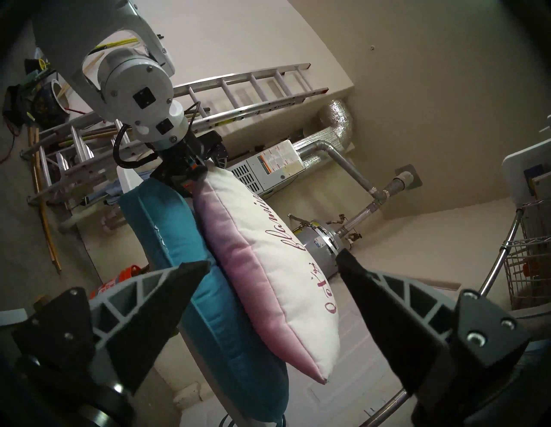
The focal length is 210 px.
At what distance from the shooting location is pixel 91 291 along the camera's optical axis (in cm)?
132.8

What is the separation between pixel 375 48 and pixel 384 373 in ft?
8.851

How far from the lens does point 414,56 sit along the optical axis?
61.79 inches

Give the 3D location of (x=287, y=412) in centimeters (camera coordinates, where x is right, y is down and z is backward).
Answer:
(8.5, 114.0, -98.3)

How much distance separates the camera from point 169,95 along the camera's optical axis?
245mm

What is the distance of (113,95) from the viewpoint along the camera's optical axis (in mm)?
210

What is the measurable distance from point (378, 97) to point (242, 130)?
60.98 inches

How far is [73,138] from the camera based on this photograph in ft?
3.884

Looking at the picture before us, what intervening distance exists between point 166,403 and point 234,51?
3.133 meters

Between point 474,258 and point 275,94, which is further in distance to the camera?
point 275,94

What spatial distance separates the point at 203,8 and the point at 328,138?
199.2cm

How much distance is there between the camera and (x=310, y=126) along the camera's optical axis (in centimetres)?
280.4

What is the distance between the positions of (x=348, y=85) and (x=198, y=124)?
181.0 centimetres

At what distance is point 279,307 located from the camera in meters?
0.223

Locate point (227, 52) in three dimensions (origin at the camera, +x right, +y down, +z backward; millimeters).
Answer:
(-430, -1515, -1840)

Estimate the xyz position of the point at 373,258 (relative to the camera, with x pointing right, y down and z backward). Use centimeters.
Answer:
(108.3, 52.1, -215.9)

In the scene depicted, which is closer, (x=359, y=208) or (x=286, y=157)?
(x=286, y=157)

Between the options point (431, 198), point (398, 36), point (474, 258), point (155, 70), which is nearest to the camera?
point (155, 70)

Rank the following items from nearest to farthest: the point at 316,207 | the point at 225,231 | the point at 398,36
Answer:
the point at 225,231 < the point at 398,36 < the point at 316,207

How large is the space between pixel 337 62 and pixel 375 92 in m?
0.613

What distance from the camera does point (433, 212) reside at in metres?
2.229

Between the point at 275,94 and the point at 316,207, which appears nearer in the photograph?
the point at 275,94

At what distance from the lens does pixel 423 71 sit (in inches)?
62.01
